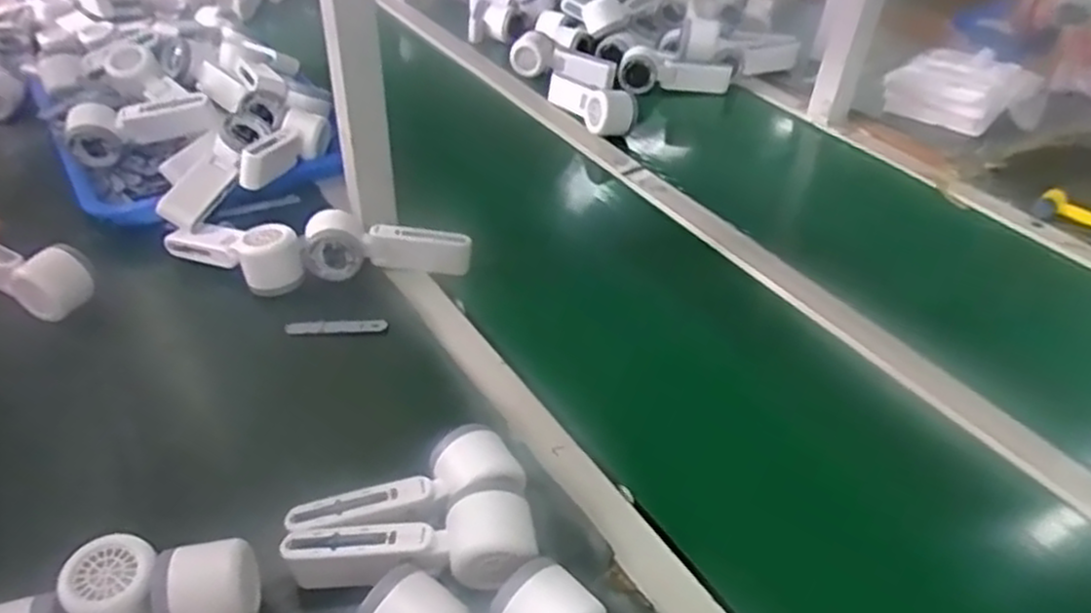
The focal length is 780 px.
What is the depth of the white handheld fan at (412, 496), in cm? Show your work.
Edge pixels: (283, 521), (512, 452)
Real size ≈ 17.5 cm
Size in the image = √((512 − 283)² + (521 − 452)²) = 239 px
Distance from the camera = focal length × real size ÷ size in the image = 780 × 17.5 ÷ 239 = 57.1 cm
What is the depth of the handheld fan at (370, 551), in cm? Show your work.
Edge pixels: (293, 577), (534, 525)
Real size ≈ 17.1 cm
Size in the image = √((534 − 293)² + (577 − 525)²) = 247 px
Distance from the camera = focal length × real size ÷ size in the image = 780 × 17.1 ÷ 247 = 54.0 cm
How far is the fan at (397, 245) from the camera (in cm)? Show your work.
Edge pixels: (304, 238), (468, 272)
Real size ≈ 17.9 cm
Size in the image = √((468 − 304)² + (272 − 238)²) = 167 px
Distance from the camera = focal length × real size ÷ size in the image = 780 × 17.9 ÷ 167 = 83.6 cm
